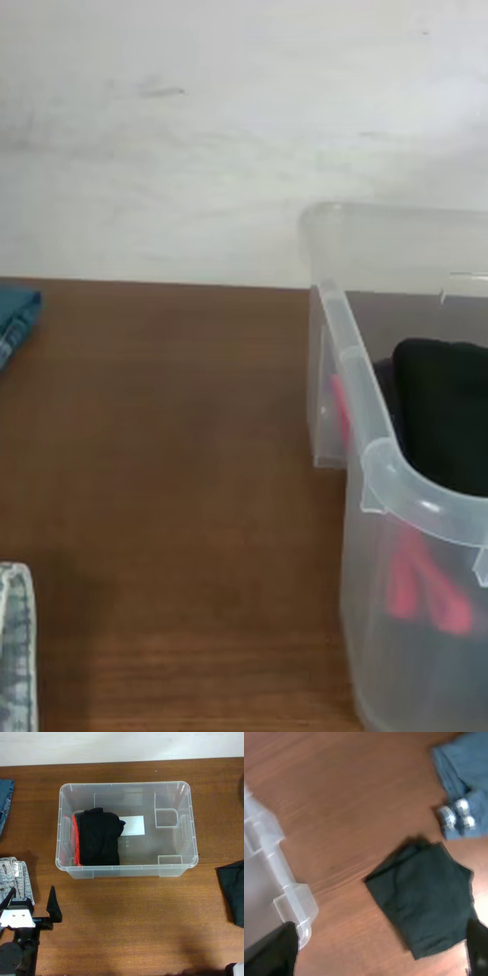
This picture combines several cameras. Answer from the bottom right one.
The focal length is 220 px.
Compared with the fingertips, the folded black garment at (425, 898) sits off to the side by 9.6 cm to the right.
The forward offset of the container at (259, 834) from the gripper's fingertips along the gripper's axis is 23.8 cm.
The axial distance from the jaws to the folded black garment at (425, 898) is 26.9 cm.
To be in line with the container at (259, 834), the fingertips should slide 17.1 cm to the left.
